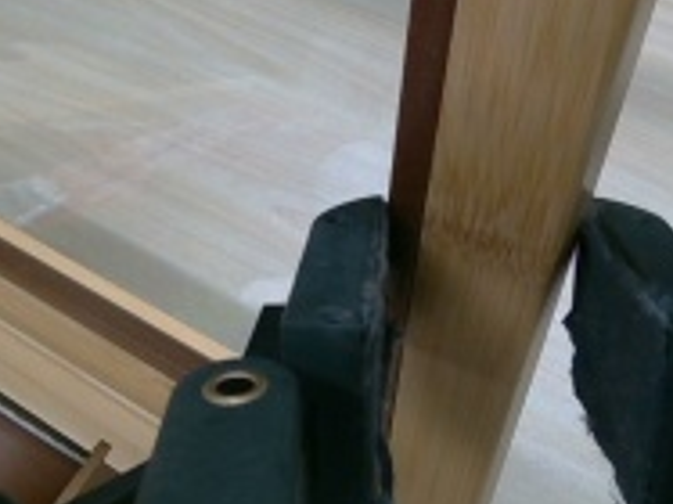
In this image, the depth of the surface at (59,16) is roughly 363 mm.
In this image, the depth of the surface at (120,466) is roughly 176 mm.
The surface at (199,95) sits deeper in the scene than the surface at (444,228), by 235 mm.
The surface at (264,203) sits 295 mm from the camera.
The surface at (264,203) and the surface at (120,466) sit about 137 mm from each other.
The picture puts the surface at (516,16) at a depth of 71 mm.
